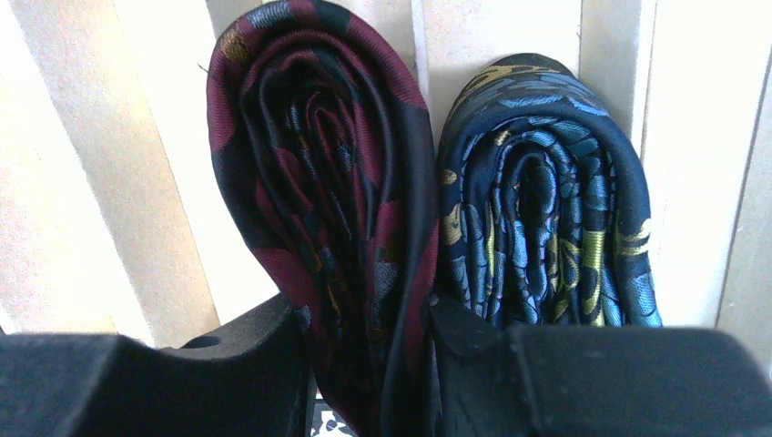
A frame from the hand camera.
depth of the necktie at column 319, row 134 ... 3.7 inches
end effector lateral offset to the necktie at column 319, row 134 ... 0.3 inches to the left
